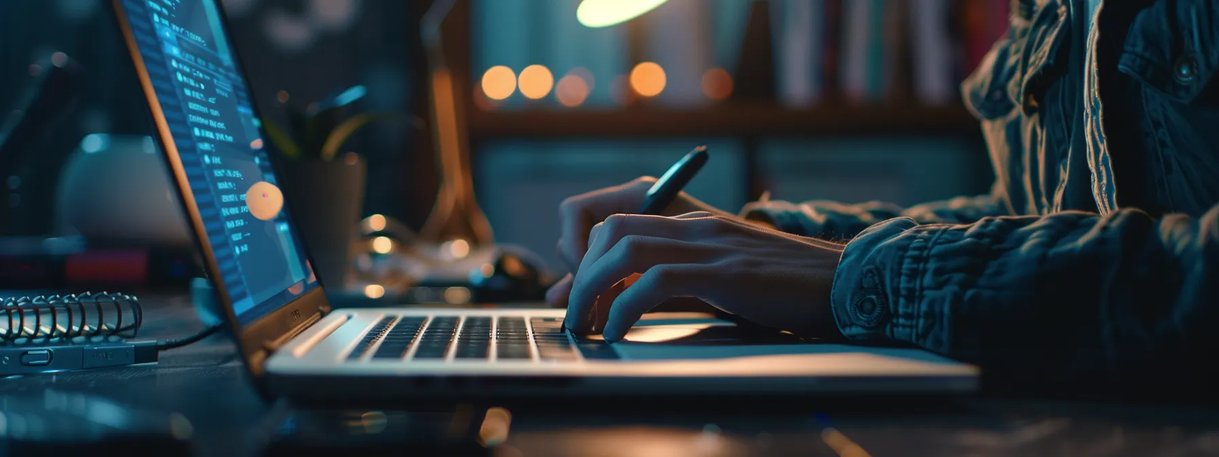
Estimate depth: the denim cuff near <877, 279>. Close to 48.4cm.
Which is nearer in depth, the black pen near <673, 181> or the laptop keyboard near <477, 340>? Closer: the laptop keyboard
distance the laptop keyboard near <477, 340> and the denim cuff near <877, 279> About 22.8cm apart.
